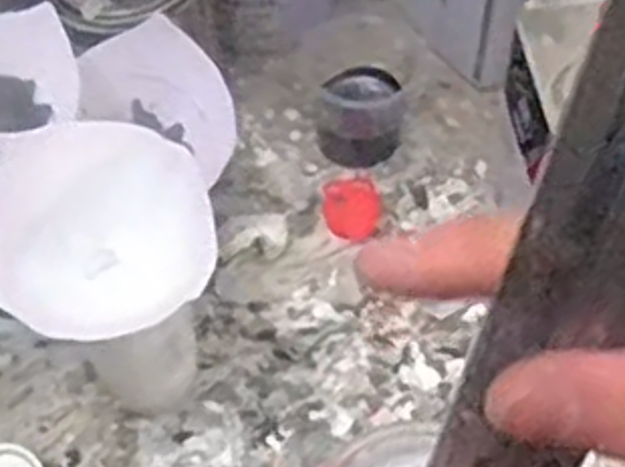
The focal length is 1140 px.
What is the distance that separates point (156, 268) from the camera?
0.530 meters

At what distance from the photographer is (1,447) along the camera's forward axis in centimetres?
62.6

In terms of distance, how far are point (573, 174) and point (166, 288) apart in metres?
0.367

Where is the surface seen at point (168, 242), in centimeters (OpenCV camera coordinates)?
(-6.9, 0.4, 53.5)

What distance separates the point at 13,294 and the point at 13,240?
26 millimetres

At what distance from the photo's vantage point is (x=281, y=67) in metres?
0.800

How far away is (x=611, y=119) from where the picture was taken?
16.9 cm

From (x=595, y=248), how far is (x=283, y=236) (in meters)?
0.527

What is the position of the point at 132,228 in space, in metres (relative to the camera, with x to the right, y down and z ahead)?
(-0.086, -0.002, 0.534)

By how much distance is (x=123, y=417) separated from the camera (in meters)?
0.652

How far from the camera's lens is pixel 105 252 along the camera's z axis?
20.74 inches

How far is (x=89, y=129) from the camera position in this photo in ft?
1.769

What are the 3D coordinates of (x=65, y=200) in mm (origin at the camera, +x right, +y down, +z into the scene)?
(-117, -16, 531)

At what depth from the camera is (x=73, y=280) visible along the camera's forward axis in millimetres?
520

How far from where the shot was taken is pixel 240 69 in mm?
794

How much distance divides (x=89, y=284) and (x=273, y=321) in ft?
0.603

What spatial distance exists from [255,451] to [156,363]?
7.6 cm
